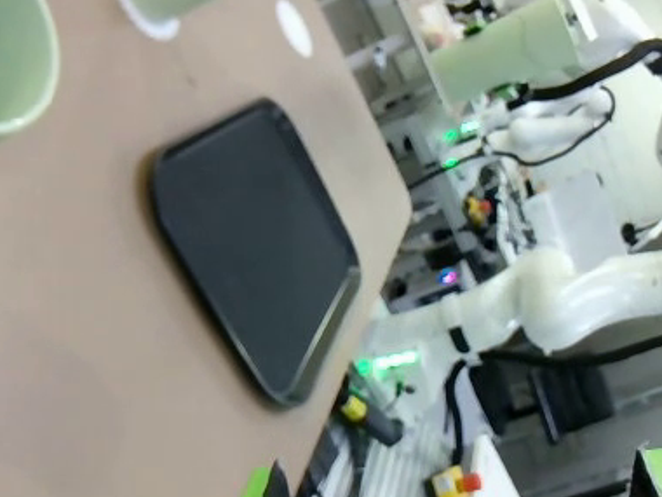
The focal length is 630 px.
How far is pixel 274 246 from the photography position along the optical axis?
66.6cm

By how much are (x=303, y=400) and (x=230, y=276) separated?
131 mm

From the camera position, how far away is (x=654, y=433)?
10.488 feet

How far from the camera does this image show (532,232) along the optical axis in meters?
2.731

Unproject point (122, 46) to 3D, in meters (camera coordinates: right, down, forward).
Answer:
(-0.193, -0.181, 0.541)

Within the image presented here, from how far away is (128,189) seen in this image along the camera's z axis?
19.21 inches

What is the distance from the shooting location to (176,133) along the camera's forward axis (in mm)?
578

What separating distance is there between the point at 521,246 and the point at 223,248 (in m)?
2.349

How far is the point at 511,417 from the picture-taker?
11.342ft

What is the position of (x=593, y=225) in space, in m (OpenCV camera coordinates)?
(1.071, -0.095, 2.461)

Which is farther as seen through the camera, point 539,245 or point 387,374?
point 539,245

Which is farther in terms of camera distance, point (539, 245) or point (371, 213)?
point (539, 245)

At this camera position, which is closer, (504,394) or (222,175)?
(222,175)

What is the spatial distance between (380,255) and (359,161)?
0.554 feet

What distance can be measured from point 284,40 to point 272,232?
36.9 centimetres

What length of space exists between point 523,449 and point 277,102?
3.346 m

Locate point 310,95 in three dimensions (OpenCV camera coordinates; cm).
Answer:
(-3.3, -22.9, 93.7)

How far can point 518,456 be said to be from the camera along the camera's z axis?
3587 millimetres

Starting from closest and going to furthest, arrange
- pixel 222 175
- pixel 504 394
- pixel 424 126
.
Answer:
pixel 222 175 < pixel 424 126 < pixel 504 394

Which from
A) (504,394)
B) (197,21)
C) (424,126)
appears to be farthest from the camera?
(504,394)

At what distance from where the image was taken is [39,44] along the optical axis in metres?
0.220

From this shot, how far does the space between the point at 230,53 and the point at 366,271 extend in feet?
1.131

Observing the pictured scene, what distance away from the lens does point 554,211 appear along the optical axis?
2576mm
